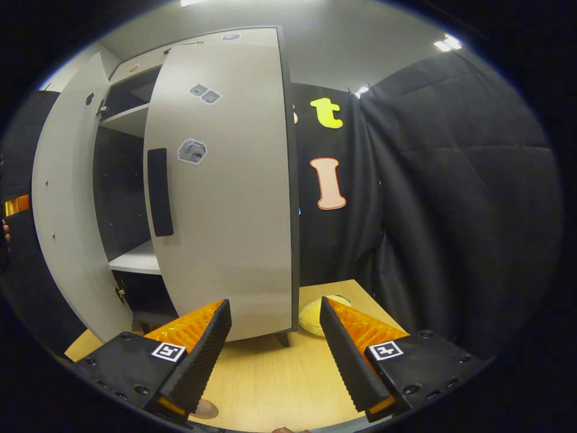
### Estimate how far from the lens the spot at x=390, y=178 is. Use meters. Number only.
0.940

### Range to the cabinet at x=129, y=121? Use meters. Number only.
0.336

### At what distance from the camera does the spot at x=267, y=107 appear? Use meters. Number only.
0.307

